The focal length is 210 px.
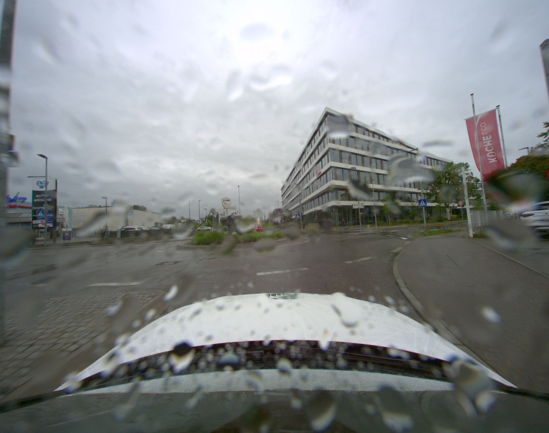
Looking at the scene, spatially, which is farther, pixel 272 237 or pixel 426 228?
pixel 426 228

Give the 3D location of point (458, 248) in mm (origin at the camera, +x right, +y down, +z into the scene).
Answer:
(6590, 1218, 7500)

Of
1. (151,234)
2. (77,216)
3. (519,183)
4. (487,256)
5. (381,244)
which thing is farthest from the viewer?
(77,216)

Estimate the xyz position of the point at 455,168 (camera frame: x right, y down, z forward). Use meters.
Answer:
(38.16, -10.05, 44.33)

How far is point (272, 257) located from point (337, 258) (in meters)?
2.64

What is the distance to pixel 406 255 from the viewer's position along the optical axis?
7.23 metres

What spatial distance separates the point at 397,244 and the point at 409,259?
4.80 meters

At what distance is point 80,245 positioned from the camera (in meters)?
20.3

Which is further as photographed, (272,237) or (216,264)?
(272,237)

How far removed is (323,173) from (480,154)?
3864 centimetres

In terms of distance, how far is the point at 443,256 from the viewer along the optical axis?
6.46 meters

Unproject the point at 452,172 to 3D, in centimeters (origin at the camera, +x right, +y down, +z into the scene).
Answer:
(4121, -996, 4871)

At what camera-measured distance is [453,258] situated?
6076 millimetres

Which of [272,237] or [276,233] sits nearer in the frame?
[272,237]

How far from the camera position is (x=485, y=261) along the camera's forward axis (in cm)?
532

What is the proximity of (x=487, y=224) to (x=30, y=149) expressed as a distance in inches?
743

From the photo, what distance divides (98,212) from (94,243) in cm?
3148

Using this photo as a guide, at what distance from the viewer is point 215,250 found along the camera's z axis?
12.7 metres

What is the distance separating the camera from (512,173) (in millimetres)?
15914

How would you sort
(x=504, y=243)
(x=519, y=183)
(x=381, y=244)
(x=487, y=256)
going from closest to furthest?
1. (x=487, y=256)
2. (x=504, y=243)
3. (x=381, y=244)
4. (x=519, y=183)

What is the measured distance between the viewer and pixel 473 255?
607 cm

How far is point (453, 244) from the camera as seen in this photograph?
8.82 metres

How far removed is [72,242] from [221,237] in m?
16.6
